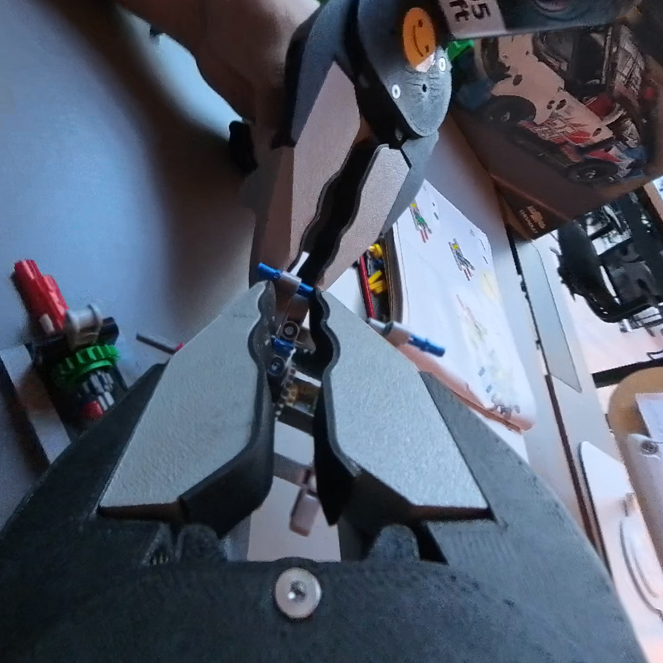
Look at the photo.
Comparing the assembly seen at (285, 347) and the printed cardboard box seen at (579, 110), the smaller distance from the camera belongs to the assembly.
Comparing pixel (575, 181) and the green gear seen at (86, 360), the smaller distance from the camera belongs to the green gear seen at (86, 360).
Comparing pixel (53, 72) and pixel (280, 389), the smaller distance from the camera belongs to pixel (280, 389).
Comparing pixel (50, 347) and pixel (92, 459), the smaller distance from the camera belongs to pixel (92, 459).
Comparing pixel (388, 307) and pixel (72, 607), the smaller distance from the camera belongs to pixel (72, 607).
